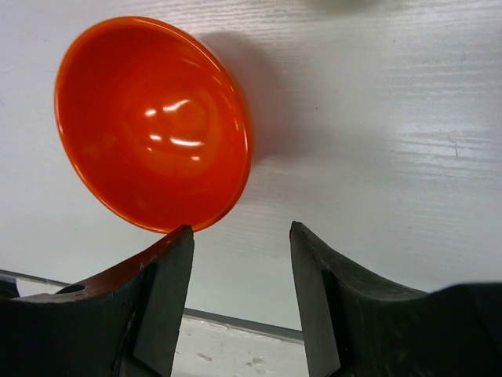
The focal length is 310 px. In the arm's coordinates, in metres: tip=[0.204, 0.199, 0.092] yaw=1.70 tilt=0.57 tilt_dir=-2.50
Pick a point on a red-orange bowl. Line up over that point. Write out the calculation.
Red-orange bowl: at (154, 118)
Where the gripper would land: (275, 181)
Offset right in the picture ≈ -0.072 m
Offset up in the picture ≈ 0.045 m
Picture right, in the arm's axes = (cos(yaw), sin(yaw)) = (cos(1.70), sin(1.70)) = (-0.129, 0.992)
Picture up, in the arm's axes = (-sin(yaw), cos(yaw)) = (-0.992, -0.129)
Move = offset right × picture right + offset up × picture up = -0.072 × (-0.129, 0.992) + 0.045 × (-0.992, -0.129) = (-0.035, -0.077) m
Target = tip + move = (0.204, 0.199) + (-0.035, -0.077) = (0.169, 0.122) m
Distance to move = √((-0.035)² + (-0.077)²) = 0.085 m
Lined up already (within 0.02 m)? 0.085 ≥ 0.02, so no
